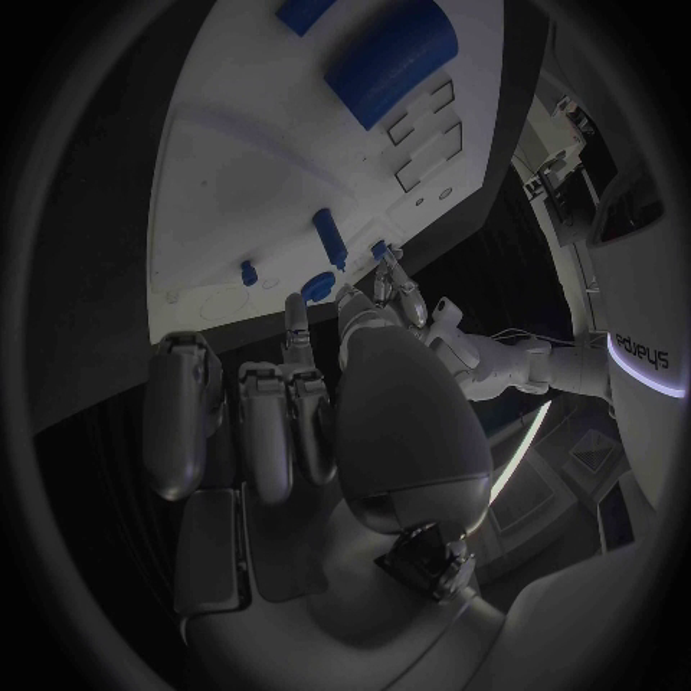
[request] If I'm looking through this camera, how far away is the surface at (190, 206)?
(1) 80 millimeters
(2) 38 millimeters
(3) 9 millimeters
(4) 18 millimeters
[reply] 1
[request] Is the surface at (415, 161) more distant from the camera than 270 millimeters?
(1) Yes
(2) No
[reply] 2
[request] Which lies at the greater depth: the surface at (232, 222) or the surface at (405, 251)?
(1) the surface at (232, 222)
(2) the surface at (405, 251)
[reply] 2
[request] Compute the depth of the surface at (249, 219) in camera coordinates.
(1) 164 millimeters
(2) 117 millimeters
[reply] 2
